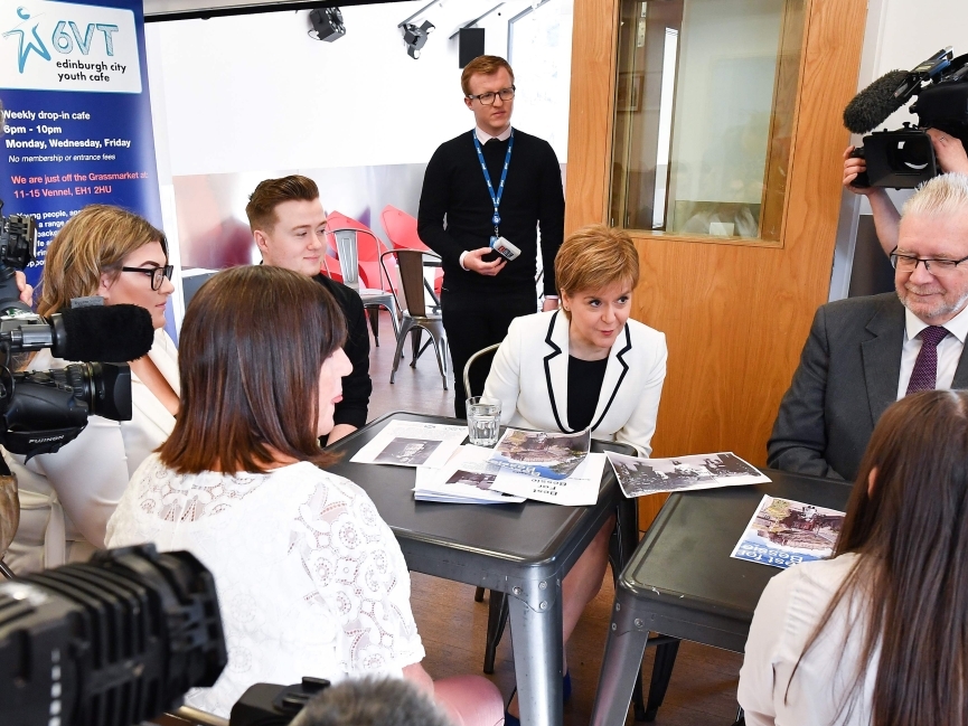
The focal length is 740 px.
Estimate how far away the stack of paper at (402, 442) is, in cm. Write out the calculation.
Endpoints: (350, 461), (467, 430)
Real size ≈ 29.5 cm
Apparent size = √((467 - 350)² + (461 - 430)²) = 121 px
Distance from the camera = focal length · real size / apparent size = 740 · 29.5 / 121 = 180.4 cm
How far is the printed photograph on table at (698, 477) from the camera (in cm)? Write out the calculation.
Endpoints: (617, 480), (769, 478)
Real size ≈ 34.3 cm
Apparent size = √((769 - 617)² + (480 - 478)²) = 152 px
Distance from the camera = focal length · real size / apparent size = 740 · 34.3 / 152 = 167.0 cm
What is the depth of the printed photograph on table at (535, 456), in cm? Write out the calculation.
Endpoints: (494, 451), (589, 452)
Real size ≈ 22.4 cm
Apparent size = √((589 - 494)² + (452 - 451)²) = 95 px
Distance from the camera = focal length · real size / apparent size = 740 · 22.4 / 95 = 174.5 cm
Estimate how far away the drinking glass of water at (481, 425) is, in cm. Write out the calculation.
Endpoints: (483, 396), (483, 447)
Real size ≈ 12.3 cm
Apparent size = 447 - 396 = 51 px
Distance from the camera = focal length · real size / apparent size = 740 · 12.3 / 51 = 178.5 cm
